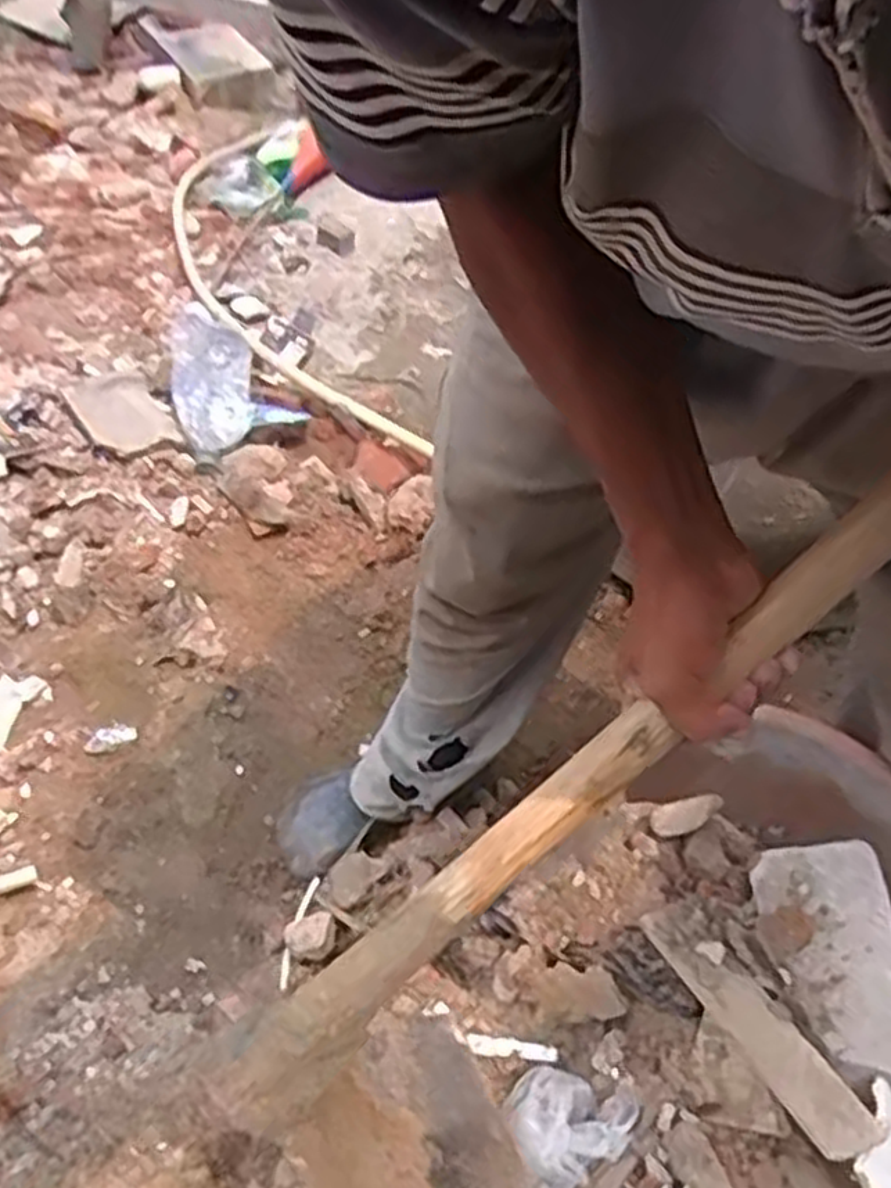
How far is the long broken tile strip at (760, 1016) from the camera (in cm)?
72.3
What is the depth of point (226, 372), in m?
1.398
